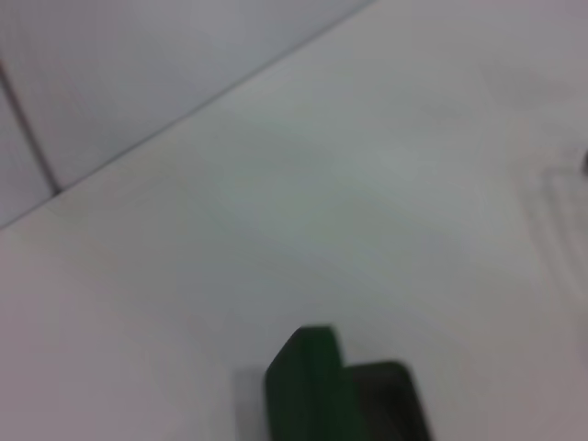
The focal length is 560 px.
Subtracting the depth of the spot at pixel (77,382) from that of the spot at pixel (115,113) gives 6.3 centimeters.
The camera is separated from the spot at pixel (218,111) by 42.0 centimeters.
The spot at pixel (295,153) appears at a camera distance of 40.0 centimeters.
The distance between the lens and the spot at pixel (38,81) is 30.6 centimeters.
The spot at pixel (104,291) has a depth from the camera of 32.9 centimeters.
